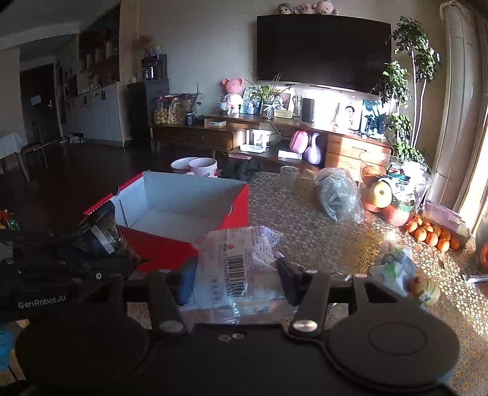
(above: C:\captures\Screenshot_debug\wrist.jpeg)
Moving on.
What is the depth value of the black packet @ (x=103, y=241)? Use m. About 0.16 m
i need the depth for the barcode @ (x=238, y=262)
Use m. About 0.13 m
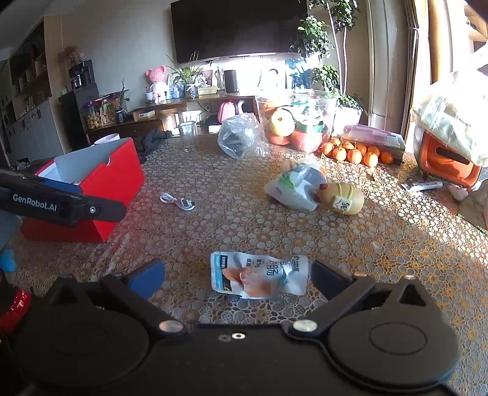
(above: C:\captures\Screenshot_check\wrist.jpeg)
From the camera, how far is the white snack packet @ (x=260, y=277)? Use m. About 0.24 m
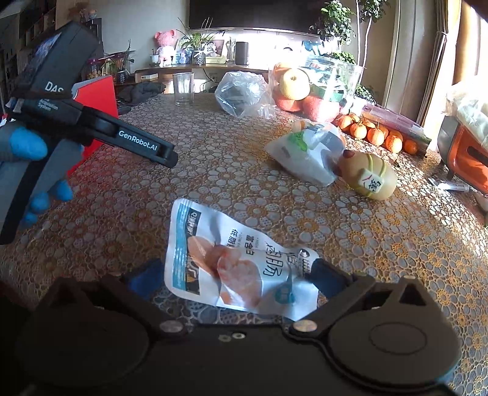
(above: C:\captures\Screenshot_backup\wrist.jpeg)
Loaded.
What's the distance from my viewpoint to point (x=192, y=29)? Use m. About 1.49 m
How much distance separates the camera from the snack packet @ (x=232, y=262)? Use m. About 0.13 m
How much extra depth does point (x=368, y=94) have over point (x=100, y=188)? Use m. About 1.00 m
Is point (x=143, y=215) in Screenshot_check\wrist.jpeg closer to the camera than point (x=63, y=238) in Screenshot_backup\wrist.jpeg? No
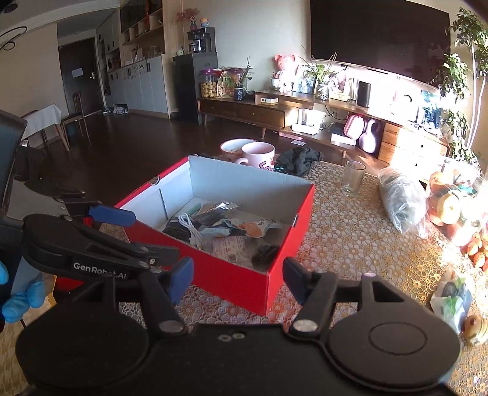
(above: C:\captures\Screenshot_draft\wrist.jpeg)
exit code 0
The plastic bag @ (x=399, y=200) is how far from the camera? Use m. About 0.40 m
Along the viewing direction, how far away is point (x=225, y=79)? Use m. About 2.15 m
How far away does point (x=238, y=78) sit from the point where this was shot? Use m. About 2.11 m
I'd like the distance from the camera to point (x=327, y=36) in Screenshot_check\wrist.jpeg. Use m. About 1.23 m
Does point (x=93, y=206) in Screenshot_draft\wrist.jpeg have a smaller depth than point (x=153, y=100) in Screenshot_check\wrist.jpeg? Yes
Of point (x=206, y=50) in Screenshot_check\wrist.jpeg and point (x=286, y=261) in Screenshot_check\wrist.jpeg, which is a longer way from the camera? Point (x=206, y=50) in Screenshot_check\wrist.jpeg
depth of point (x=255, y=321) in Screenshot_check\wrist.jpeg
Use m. About 0.21 m
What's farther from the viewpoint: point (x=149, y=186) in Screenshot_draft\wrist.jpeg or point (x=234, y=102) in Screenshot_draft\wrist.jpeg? Point (x=234, y=102) in Screenshot_draft\wrist.jpeg
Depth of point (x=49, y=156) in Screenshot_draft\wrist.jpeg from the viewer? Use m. About 2.52 m
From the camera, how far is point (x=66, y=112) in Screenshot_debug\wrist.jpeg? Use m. About 3.55 m
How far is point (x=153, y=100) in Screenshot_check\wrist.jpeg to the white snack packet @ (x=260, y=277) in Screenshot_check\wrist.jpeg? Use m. About 2.27 m
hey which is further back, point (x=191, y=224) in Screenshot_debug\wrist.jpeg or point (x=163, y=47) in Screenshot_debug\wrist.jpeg Point (x=163, y=47) in Screenshot_debug\wrist.jpeg
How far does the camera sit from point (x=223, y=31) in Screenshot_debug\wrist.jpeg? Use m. About 1.81 m
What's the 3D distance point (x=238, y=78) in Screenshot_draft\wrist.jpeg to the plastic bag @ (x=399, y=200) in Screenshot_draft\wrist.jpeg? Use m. About 2.20 m
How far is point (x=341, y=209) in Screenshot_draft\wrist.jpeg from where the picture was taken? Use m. About 0.49 m
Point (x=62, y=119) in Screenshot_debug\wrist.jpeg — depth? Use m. About 3.65 m
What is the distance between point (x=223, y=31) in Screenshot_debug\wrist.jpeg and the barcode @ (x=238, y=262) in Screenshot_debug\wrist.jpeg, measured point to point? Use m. About 2.49 m
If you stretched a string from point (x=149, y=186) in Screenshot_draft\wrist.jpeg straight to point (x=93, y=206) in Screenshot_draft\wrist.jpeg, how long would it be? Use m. About 0.21 m
